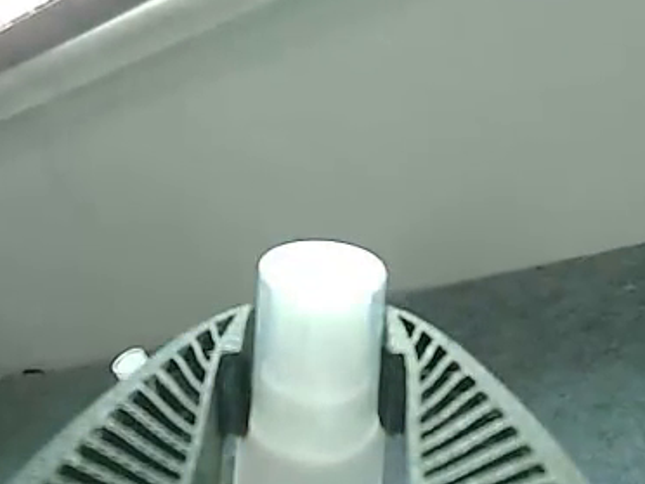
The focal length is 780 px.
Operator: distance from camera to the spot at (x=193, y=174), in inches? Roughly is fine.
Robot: About 22in from the camera.
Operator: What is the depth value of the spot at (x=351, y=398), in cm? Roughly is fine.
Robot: About 12cm from the camera.
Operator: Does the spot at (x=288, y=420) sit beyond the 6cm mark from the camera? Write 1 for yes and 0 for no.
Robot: 1
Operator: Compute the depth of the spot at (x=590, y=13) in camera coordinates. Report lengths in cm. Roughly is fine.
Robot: I'd estimate 41cm.
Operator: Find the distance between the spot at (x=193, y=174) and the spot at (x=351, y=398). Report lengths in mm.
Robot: Looks like 460mm.
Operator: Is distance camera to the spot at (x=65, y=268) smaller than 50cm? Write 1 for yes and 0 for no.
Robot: 0
